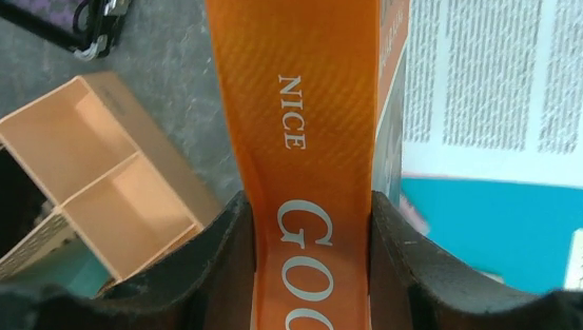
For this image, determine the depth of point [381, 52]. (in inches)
4 in

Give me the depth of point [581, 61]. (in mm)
302 mm

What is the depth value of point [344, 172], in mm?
122 mm

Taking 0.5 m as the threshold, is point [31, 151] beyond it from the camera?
No

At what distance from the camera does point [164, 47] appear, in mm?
408 mm

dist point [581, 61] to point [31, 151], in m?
0.43 m

